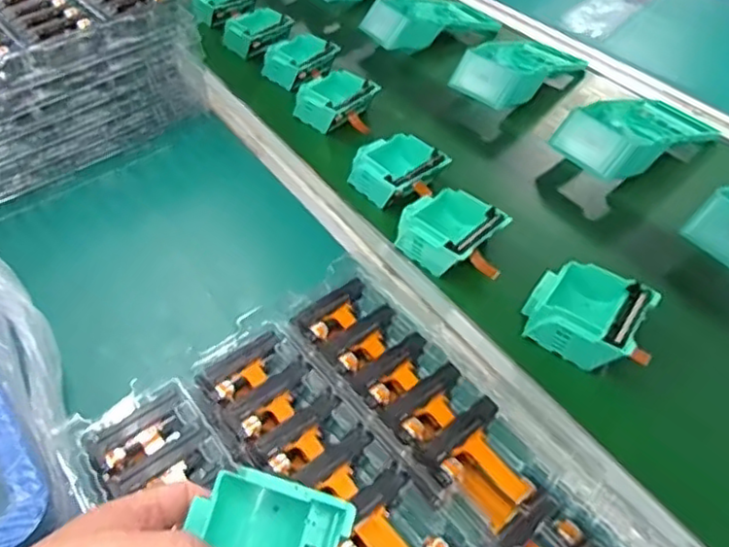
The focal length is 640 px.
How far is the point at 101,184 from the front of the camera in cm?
65.2

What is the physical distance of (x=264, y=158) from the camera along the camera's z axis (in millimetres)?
680

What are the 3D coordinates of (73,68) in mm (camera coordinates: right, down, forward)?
(-282, -199, 582)

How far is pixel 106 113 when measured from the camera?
62.7 centimetres

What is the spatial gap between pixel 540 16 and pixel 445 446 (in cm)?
74.2

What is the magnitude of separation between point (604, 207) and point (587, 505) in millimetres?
338

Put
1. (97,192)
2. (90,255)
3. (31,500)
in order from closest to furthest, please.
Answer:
1. (31,500)
2. (90,255)
3. (97,192)

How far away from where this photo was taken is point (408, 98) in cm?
79.0

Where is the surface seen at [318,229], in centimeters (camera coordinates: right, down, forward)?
(-4.5, -4.3, 62.1)

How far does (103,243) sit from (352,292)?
0.838 feet

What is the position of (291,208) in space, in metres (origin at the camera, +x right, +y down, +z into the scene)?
(-0.074, -0.065, 0.635)

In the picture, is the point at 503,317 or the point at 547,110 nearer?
the point at 503,317

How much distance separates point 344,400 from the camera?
1.472 feet

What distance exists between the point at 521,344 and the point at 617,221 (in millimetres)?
190

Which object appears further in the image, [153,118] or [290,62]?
[290,62]

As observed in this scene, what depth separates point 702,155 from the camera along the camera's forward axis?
2.402 ft

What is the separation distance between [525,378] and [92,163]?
1.552ft

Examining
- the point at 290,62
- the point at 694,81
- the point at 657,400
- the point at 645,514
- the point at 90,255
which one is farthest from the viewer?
the point at 694,81

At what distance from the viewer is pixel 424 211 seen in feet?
1.968

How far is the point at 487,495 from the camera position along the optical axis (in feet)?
1.420

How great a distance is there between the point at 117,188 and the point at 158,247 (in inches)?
3.92

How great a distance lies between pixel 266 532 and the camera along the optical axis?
34.1cm

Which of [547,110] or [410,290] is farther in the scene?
[547,110]
